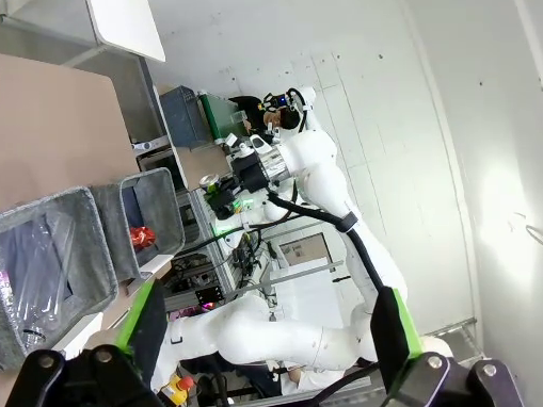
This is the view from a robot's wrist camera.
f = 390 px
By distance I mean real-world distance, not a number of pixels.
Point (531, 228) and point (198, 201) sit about 2.10 m from each other.
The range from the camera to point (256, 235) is 2.46 m.
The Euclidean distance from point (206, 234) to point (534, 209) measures 2.03 m.
